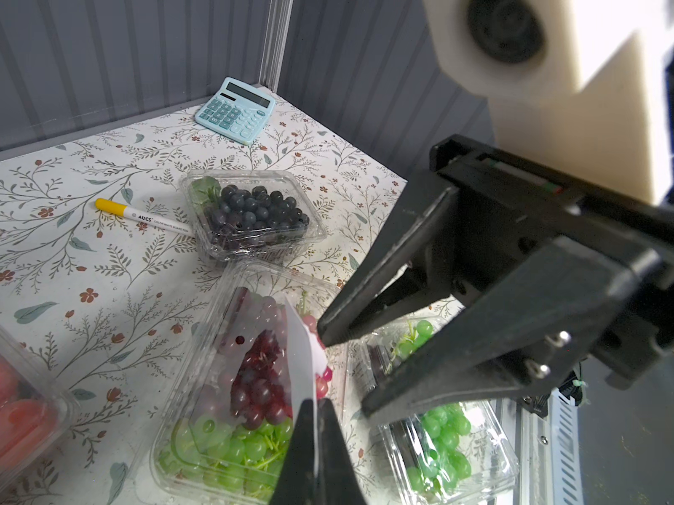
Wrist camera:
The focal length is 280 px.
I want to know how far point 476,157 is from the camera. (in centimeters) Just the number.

12.0

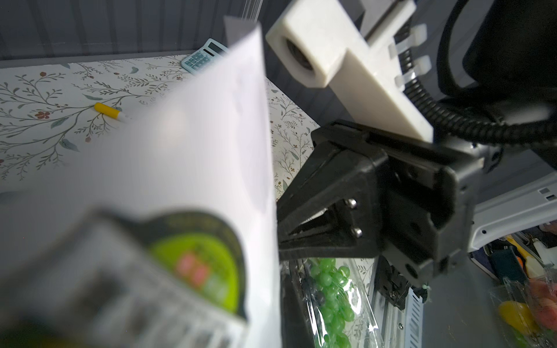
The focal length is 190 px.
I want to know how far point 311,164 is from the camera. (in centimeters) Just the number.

12.2

